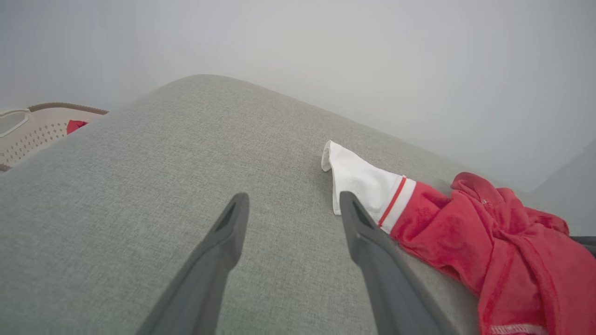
camera range to pixel x=188, y=119: 29.5 centimeters.
which farther pixel x=504, y=104 vs pixel x=328, y=316: Pixel x=504, y=104.
depth at pixel x=149, y=207: 19.5 centimeters.
pixel x=320, y=211 depth from viewpoint: 22.8 centimeters.
range to pixel x=177, y=254: 17.5 centimeters.
depth of pixel x=382, y=64: 53.8 centimeters.
